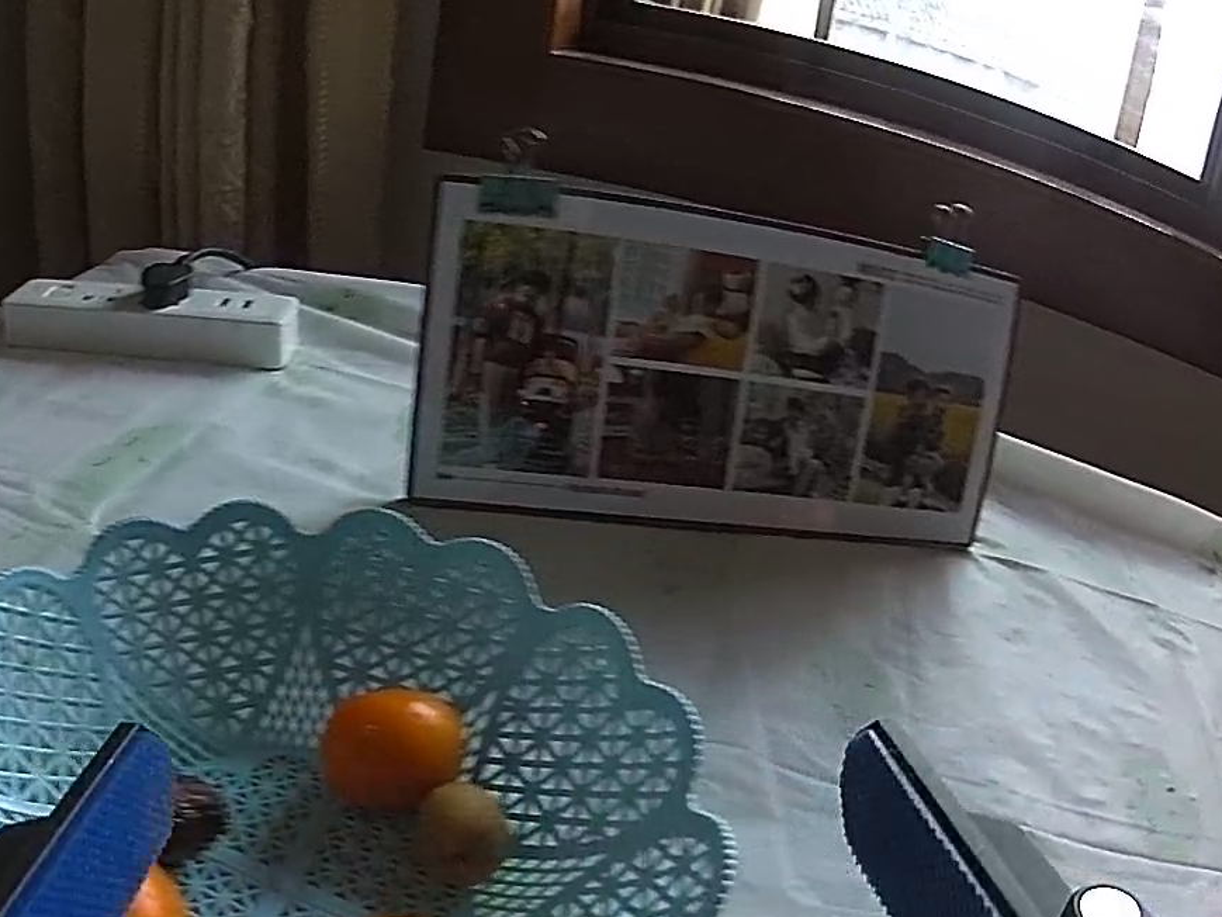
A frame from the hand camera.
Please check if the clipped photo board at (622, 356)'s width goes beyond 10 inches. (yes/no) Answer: no
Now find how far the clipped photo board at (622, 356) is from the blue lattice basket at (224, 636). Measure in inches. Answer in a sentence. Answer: Measured in 3D, the distance from the blue lattice basket at (224, 636) to the clipped photo board at (622, 356) is 8.2 inches.
